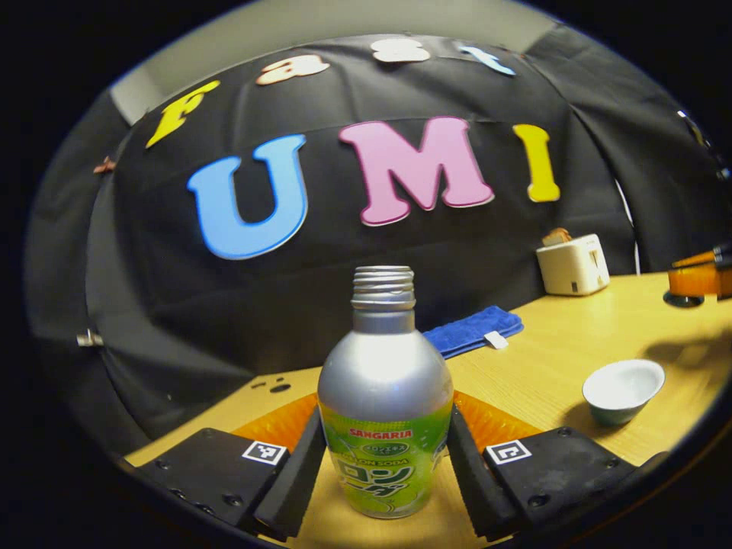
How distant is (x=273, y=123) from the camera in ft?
1.631

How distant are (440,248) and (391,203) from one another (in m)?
0.180

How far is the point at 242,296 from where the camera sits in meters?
0.563

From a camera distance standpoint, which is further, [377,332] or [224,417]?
[224,417]

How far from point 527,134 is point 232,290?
103.1cm

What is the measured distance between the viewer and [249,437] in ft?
0.246

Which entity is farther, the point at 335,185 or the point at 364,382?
the point at 335,185

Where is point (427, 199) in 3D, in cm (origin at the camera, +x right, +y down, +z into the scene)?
(14.7, -21.0, 55.7)

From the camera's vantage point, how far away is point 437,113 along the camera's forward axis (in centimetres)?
52.1

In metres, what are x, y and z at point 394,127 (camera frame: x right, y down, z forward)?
(0.065, -0.430, 0.519)

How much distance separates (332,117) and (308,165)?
17.4cm

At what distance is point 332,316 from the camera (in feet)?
1.956

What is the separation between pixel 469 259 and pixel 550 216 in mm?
373

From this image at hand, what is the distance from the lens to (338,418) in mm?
84

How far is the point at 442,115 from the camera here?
0.523 meters

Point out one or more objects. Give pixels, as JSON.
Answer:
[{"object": "teacup", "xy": [623, 390]}]

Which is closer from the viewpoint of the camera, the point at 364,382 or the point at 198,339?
the point at 364,382

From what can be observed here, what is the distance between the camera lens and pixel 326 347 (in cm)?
61.2
